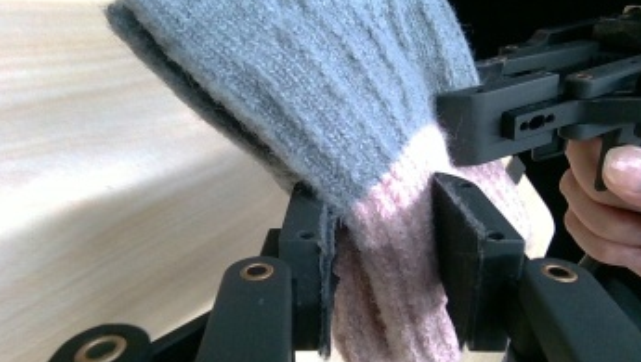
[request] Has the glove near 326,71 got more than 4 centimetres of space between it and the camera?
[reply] Yes
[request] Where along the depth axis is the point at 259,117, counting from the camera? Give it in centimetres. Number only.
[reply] 8.3
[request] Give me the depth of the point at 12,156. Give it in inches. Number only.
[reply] 6.9
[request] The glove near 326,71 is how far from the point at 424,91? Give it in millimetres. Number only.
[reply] 36
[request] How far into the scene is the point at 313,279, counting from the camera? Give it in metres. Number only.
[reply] 0.075
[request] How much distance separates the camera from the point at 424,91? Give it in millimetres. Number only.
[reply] 112
